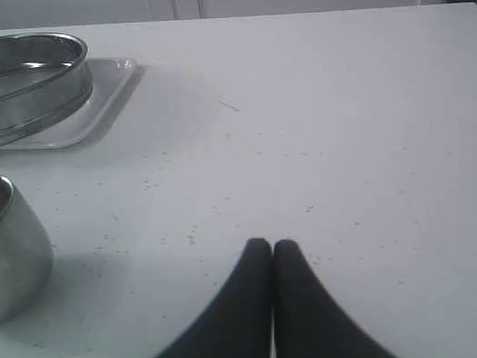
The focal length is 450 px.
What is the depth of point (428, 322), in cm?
28.4
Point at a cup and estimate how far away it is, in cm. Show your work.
Pixel: (14, 244)
Endpoints: (16, 188), (16, 314)
Apparent size = 314 - 188 = 126 px
Physical size ≈ 8.6 cm
Distance = focal length · physical size / apparent size = 450 · 8.6 / 126 = 30.7 cm
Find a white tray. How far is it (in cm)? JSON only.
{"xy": [111, 73], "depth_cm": 58.5}
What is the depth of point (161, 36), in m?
0.691
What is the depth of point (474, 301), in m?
0.294
